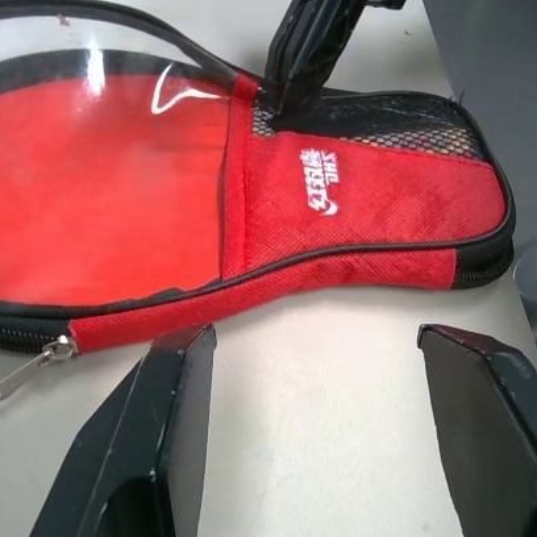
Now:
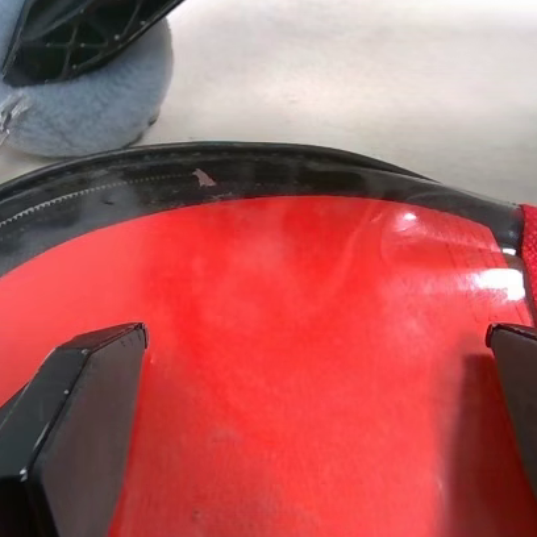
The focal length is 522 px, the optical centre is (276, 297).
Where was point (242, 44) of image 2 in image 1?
out of view
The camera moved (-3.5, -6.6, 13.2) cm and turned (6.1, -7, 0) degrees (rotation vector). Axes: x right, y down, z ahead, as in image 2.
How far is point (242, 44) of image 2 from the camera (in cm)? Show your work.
In image 1: out of view, so can't triangulate
Depth by eye ≈ 23.9 cm
